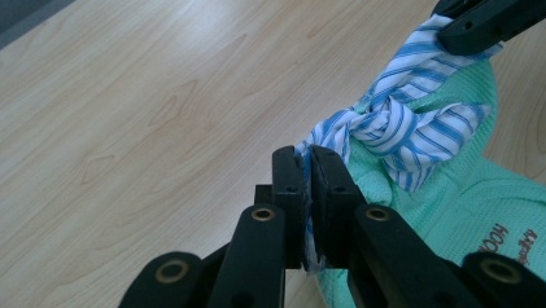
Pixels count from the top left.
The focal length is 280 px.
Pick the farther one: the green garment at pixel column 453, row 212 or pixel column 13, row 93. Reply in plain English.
Looks like pixel column 13, row 93.
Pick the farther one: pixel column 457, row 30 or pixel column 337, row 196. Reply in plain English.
Looks like pixel column 457, row 30.
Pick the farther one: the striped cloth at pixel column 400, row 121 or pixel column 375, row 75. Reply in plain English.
Looks like pixel column 375, row 75.
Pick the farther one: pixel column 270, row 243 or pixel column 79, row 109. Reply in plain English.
Looks like pixel column 79, row 109.
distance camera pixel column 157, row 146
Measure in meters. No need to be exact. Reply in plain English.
Pixel column 157, row 146 sits about 0.24 meters away.
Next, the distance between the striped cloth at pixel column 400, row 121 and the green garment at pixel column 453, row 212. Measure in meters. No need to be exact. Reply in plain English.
Roughly 0.15 meters.
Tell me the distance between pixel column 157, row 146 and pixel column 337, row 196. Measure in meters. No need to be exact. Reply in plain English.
Looks like 0.20 meters.
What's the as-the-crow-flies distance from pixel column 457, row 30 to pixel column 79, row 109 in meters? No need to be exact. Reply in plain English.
They're about 0.29 meters apart.
